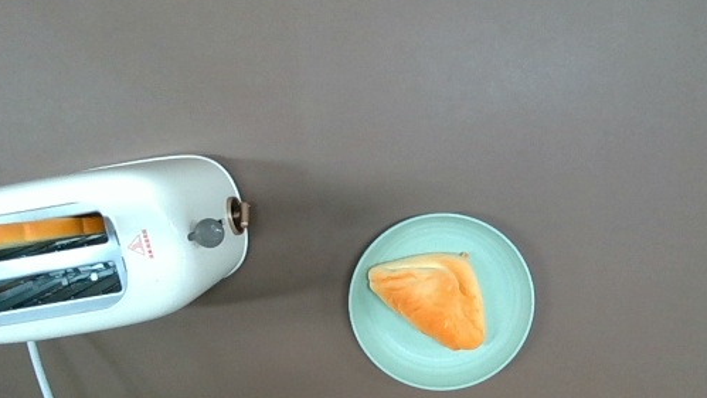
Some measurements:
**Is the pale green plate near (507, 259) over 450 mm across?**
nope

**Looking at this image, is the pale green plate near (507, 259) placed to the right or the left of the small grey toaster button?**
right

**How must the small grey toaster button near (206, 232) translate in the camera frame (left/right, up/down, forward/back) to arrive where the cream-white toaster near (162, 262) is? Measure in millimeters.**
32 mm to the left / 24 mm down / 9 mm back

